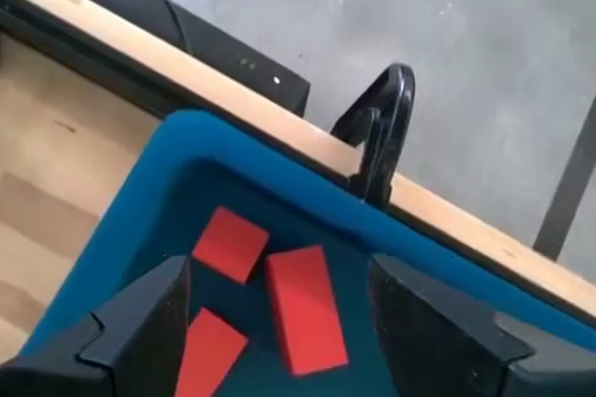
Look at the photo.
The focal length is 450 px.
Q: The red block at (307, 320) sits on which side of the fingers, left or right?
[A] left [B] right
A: B
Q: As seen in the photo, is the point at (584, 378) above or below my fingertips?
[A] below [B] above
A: A
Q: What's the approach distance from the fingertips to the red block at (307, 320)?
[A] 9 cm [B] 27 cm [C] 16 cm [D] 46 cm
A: A
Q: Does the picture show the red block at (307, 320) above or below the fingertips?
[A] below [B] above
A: A
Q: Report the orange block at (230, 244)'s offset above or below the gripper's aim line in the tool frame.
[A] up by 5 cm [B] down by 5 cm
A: B
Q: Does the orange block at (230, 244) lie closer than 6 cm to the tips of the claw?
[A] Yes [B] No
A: B
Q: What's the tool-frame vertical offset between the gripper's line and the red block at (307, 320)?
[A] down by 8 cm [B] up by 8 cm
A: A
